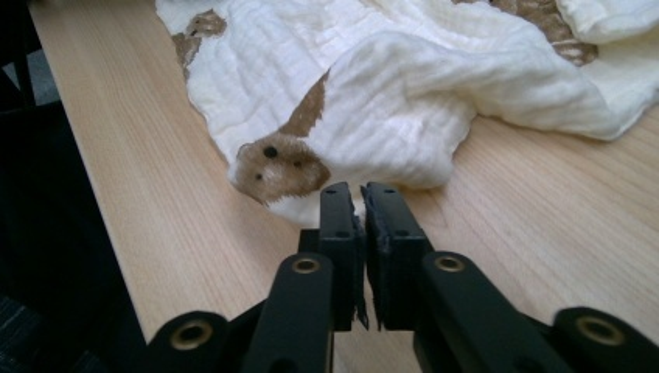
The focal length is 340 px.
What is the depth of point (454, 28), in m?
0.183
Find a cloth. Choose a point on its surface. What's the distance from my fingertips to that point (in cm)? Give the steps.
Where the fingertips would meet: at (355, 212), depth ≈ 11.2 cm
Cloth: at (342, 87), depth ≈ 12.1 cm
Ahead = object depth - fingertip depth = 12.1 - 11.2 = 0.9 cm
Right of the fingertips ≈ -0.4 cm
Down from the fingertips ≈ -4.4 cm
Total distance = sqrt(ahead^2 + right^2 + down^2) = sqrt(0.9^2 + (-0.4)^2 + (-4.4)^2) = 4.5 cm
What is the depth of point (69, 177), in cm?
25.5
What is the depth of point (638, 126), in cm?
13.9
